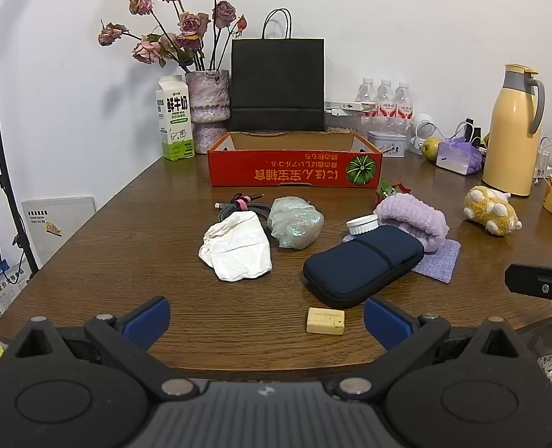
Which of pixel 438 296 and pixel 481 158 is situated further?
pixel 481 158

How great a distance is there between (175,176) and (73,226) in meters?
0.727

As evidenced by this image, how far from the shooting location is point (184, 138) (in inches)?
30.84

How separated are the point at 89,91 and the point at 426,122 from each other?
1124mm

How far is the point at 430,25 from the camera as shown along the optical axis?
0.758 m

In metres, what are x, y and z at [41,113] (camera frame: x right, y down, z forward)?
(-0.882, -0.421, 0.840)

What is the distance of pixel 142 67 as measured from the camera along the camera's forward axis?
816 mm

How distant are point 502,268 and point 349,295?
0.238 metres

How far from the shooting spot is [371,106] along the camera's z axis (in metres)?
0.764

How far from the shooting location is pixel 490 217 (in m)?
0.387

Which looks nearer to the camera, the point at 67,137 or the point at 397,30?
the point at 397,30

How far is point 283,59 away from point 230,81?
0.159 m

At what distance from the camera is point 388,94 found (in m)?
0.856

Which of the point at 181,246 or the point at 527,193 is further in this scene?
the point at 527,193

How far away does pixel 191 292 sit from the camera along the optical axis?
29.4 centimetres

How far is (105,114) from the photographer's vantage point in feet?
2.867

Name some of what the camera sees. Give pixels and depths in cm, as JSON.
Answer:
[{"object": "black bag", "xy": [277, 85], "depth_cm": 76.1}, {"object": "desk", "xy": [126, 261], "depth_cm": 34.3}, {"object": "purple towel", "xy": [411, 219], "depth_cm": 34.6}]

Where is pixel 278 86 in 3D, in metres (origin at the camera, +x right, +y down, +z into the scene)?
(0.009, -0.370, 0.764)
